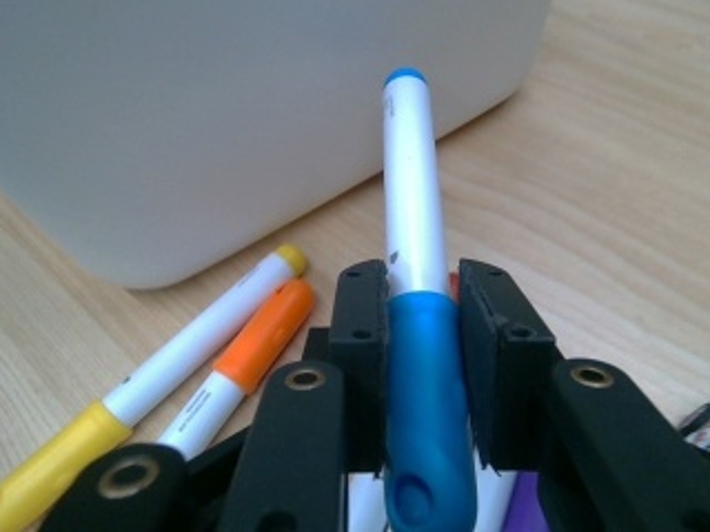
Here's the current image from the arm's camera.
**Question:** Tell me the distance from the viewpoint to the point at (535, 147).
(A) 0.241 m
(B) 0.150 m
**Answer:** (A)

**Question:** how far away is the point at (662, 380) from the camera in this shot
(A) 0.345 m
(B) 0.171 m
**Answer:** (B)

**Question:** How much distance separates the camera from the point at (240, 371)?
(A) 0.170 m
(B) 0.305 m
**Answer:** (A)

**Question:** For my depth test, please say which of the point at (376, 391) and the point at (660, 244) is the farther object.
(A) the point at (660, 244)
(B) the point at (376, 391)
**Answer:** (A)

